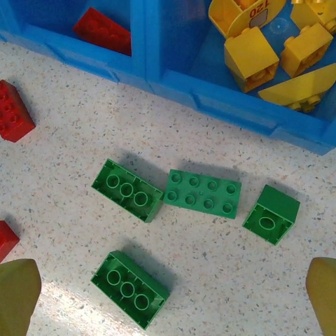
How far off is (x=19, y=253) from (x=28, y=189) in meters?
0.07

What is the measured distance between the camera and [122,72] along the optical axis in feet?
0.78

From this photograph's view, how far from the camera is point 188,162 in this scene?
264mm

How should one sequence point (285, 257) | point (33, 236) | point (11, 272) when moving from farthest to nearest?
point (33, 236), point (285, 257), point (11, 272)

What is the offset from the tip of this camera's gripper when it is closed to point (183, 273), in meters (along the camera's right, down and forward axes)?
(0.012, 0.060, 0.154)

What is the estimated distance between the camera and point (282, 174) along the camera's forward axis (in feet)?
0.80

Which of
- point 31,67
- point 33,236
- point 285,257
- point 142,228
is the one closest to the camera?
point 285,257

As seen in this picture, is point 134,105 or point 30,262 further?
point 134,105

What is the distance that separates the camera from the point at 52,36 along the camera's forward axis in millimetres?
254

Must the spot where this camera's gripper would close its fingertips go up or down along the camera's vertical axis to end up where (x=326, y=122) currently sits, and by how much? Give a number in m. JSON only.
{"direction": "up", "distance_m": 0.067}

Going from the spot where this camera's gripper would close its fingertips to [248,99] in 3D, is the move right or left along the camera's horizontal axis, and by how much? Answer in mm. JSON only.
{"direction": "right", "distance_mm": 59}

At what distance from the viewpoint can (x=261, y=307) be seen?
228 millimetres

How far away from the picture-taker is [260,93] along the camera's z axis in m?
0.23

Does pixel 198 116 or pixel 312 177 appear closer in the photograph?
pixel 312 177

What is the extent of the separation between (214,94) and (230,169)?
7.5 cm

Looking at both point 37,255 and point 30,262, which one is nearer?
point 30,262

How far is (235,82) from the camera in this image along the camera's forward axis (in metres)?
0.26

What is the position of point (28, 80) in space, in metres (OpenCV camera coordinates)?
(-0.164, -0.104, 0.323)

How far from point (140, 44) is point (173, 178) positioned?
11.2 cm

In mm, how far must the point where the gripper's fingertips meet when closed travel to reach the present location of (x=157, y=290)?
155

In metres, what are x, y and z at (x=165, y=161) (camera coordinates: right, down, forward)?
(-0.002, -0.006, 0.269)

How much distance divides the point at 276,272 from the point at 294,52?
185 millimetres

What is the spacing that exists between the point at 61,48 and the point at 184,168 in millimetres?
159

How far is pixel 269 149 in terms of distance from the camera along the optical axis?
0.25m

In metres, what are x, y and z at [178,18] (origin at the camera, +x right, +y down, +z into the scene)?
(0.008, -0.114, 0.208)

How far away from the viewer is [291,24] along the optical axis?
25.8 cm

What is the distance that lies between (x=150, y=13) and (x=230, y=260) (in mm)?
204
